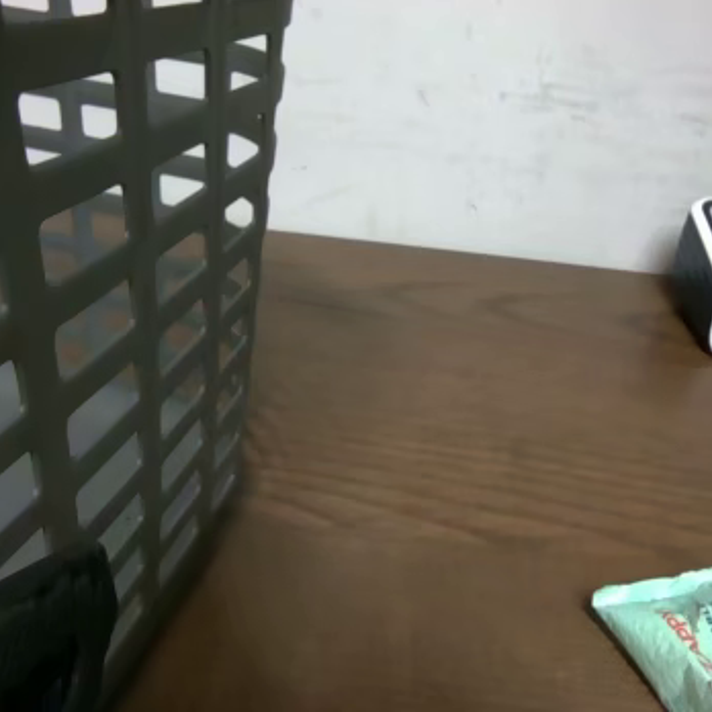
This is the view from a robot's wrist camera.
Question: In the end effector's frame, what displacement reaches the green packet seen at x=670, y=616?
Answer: right by 10.1 cm, down by 14.6 cm and forward by 12.3 cm

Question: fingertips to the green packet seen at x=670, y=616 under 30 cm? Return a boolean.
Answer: true

